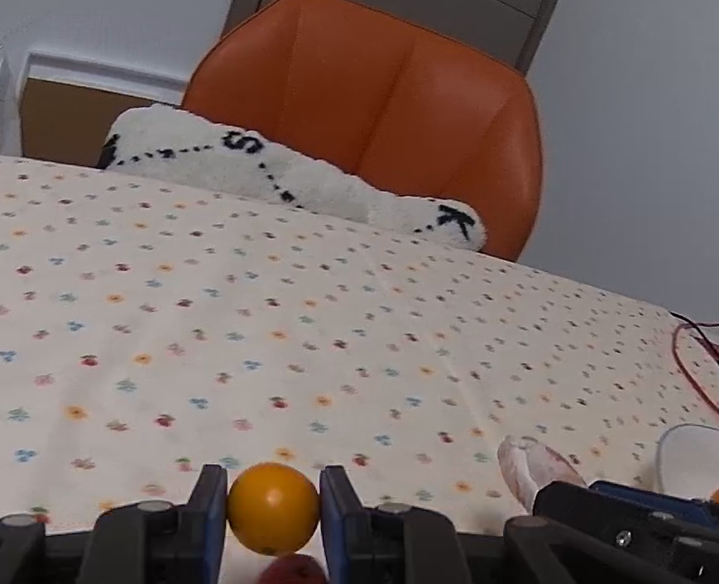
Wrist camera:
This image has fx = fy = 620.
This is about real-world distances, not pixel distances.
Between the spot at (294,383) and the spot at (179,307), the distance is 7 cm.
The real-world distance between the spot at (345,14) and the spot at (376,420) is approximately 68 cm.
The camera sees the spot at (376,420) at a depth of 30 cm.
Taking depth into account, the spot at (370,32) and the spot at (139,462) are 73 cm apart.
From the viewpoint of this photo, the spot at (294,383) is 30 cm away.
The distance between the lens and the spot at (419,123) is 81 cm.
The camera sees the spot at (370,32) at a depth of 81 cm.
